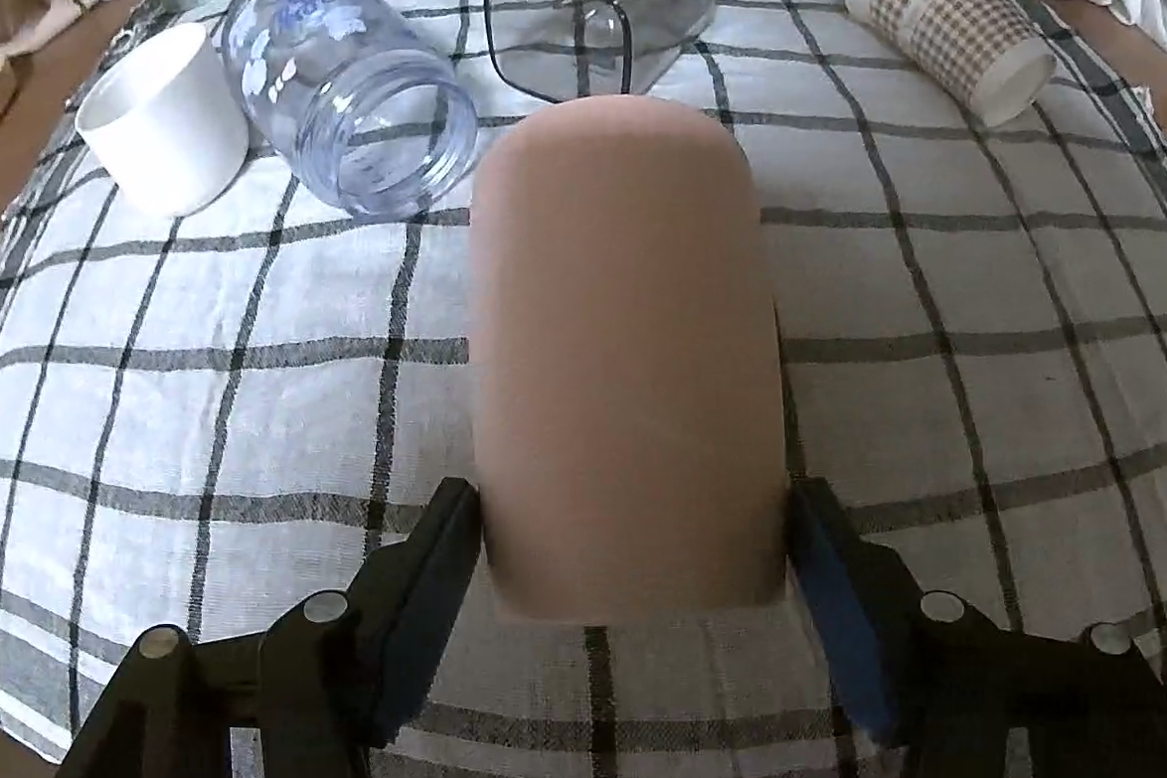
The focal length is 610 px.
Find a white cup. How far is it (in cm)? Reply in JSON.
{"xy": [163, 131], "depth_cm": 17.2}
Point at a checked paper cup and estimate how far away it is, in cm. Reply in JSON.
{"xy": [953, 22], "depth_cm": 21.4}
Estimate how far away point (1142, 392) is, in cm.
16.8
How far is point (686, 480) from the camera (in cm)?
9.9
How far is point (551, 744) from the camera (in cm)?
12.1
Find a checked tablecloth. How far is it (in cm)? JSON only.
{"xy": [988, 355], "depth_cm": 17.7}
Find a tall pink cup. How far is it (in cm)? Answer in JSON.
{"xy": [625, 345], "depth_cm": 10.3}
